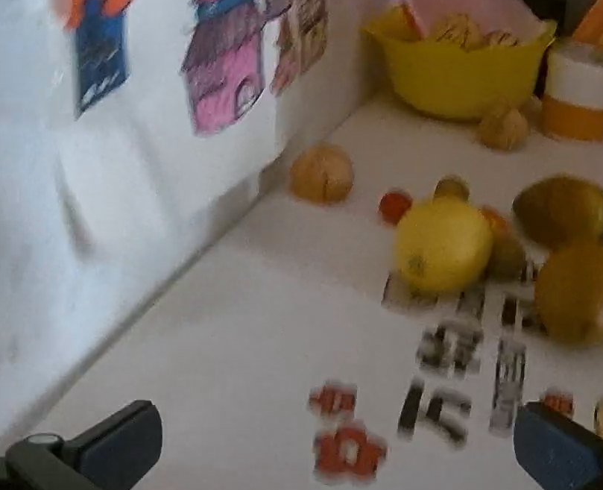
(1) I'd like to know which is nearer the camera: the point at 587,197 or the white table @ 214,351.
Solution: The white table @ 214,351.
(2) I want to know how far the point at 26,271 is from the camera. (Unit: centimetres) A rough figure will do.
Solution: Looks like 22 centimetres.
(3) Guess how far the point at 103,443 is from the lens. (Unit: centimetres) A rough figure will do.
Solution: About 11 centimetres.
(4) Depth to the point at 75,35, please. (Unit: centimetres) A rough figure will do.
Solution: That's 21 centimetres.
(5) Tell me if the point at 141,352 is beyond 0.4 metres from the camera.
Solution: no
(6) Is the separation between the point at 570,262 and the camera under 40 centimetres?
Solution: yes
